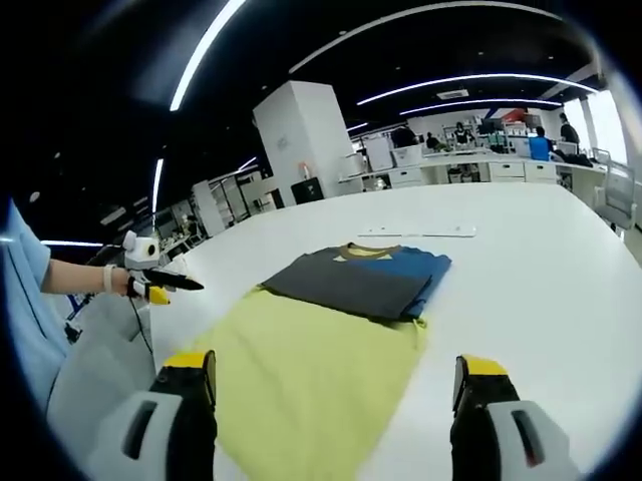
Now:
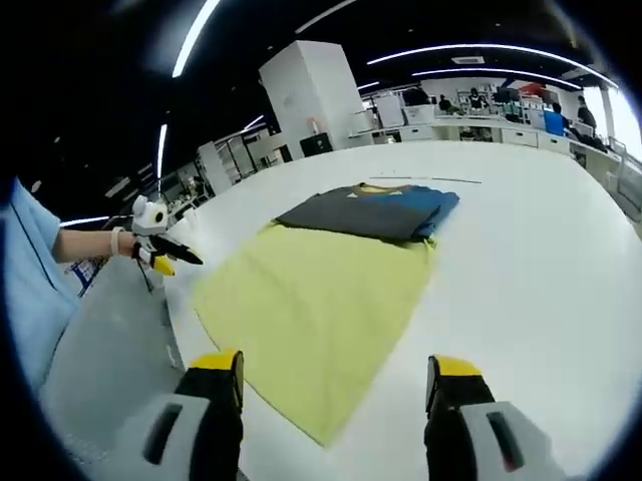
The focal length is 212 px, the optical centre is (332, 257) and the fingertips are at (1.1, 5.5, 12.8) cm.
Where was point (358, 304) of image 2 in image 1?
[343, 395]
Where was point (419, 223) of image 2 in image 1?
[409, 301]
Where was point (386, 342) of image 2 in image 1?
[371, 438]
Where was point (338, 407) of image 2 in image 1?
out of view
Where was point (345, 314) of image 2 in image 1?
[330, 405]
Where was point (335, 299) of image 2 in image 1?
[320, 388]
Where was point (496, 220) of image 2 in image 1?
[490, 286]
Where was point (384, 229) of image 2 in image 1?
[372, 307]
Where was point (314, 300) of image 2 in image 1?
[299, 387]
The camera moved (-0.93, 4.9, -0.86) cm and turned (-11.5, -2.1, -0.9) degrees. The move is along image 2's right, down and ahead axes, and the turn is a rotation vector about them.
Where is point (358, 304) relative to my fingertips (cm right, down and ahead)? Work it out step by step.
In image 1: (343, 395)
Lens distortion: too large to triangulate
Estimated depth ≈ 20.0 cm
Right of the camera = (x - centre x) · depth / focal length = (358 - 332) · 20.0 / 212 = 2.5 cm
Down from the camera = (y - centre y) · depth / focal length = (304 - 257) · 20.0 / 212 = 4.4 cm
Offset = (right, down, depth) - fingertips = (2.5, 4.4, 20.0) - (1.1, 5.5, 12.8) = (1.4, -1.1, 7.2) cm
Between the fingers? no
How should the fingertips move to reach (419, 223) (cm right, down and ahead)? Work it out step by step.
In image 1: (409, 301)
Lens distortion: too large to triangulate
Estimated depth ≈ 25.9 cm
Right of the camera ≈ 11.4 cm
Down from the camera ≈ -4.4 cm
Offset = (right, down, depth) - fingertips = (11.4, -4.4, 25.9) - (1.1, 5.5, 12.8) = (10.3, -9.9, 13.1) cm
Between the fingers? no
